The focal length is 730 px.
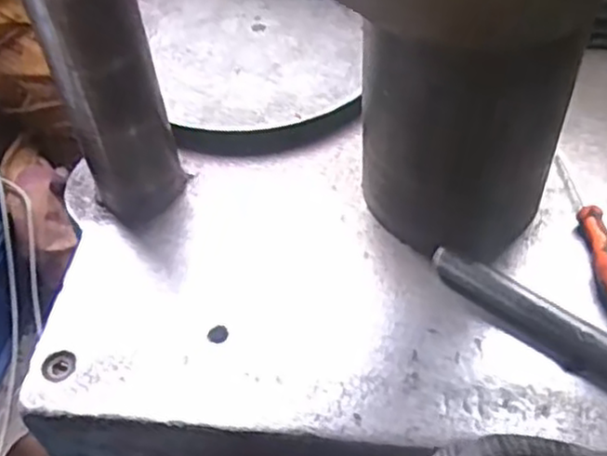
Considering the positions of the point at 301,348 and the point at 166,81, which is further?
the point at 166,81

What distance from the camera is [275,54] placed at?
634mm

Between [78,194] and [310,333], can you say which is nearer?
[310,333]

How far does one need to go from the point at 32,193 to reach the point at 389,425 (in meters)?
0.674

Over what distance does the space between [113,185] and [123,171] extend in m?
0.016

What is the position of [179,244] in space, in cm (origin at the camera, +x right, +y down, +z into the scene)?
(-9.0, 1.2, 53.2)

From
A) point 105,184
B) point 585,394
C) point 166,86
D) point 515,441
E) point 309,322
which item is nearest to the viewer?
point 515,441

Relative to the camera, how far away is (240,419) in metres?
0.437

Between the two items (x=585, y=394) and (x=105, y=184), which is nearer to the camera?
(x=585, y=394)

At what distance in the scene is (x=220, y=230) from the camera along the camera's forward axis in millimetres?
536

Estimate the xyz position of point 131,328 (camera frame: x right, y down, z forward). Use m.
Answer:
(-0.114, 0.066, 0.483)

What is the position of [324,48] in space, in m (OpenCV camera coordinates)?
(0.019, -0.156, 0.633)

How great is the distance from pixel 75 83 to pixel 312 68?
8.67 inches

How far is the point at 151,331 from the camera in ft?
1.582

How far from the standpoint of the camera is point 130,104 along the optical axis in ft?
1.601

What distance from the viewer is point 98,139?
497 millimetres

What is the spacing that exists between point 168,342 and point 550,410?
9.52 inches

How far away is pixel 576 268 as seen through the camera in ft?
1.638

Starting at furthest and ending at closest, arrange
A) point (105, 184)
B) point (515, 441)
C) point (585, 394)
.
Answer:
point (105, 184) → point (585, 394) → point (515, 441)

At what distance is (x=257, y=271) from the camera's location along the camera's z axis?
509 mm

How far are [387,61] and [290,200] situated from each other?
15.8 cm

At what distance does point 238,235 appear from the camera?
531 mm

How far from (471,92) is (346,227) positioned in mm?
167
